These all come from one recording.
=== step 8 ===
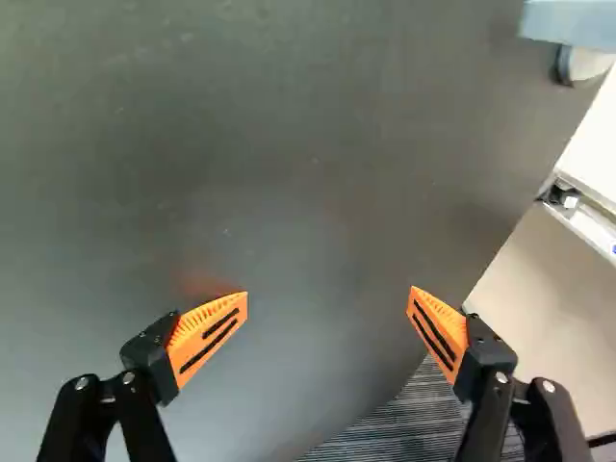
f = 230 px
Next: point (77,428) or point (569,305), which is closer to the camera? Point (77,428)
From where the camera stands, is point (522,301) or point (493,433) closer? Point (493,433)
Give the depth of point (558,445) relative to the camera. 7.4 cm
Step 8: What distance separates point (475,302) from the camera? 101.9 cm
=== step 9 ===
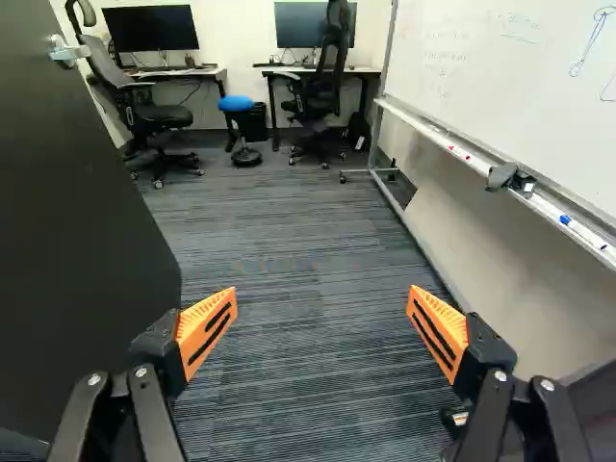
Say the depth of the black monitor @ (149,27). 213.6 cm
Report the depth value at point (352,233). 157.2 cm
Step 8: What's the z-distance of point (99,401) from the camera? 9.3 cm
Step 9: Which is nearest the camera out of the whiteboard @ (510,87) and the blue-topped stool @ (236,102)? The whiteboard
